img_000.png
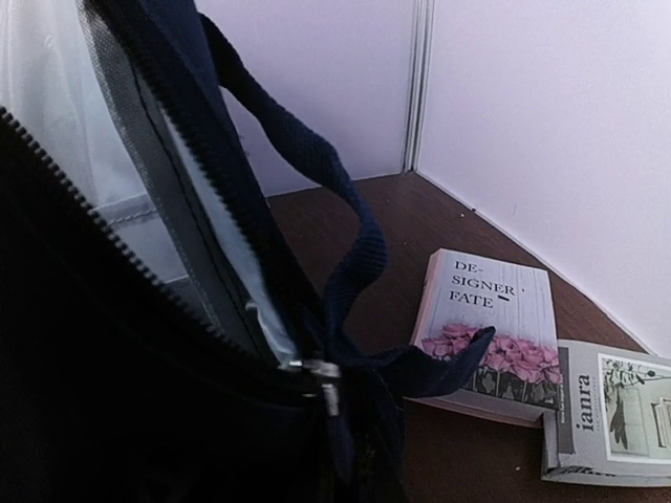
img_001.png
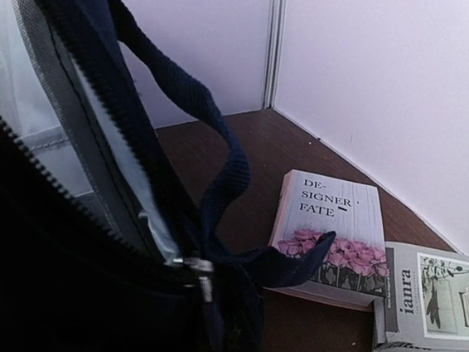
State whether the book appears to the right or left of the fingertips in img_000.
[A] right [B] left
A

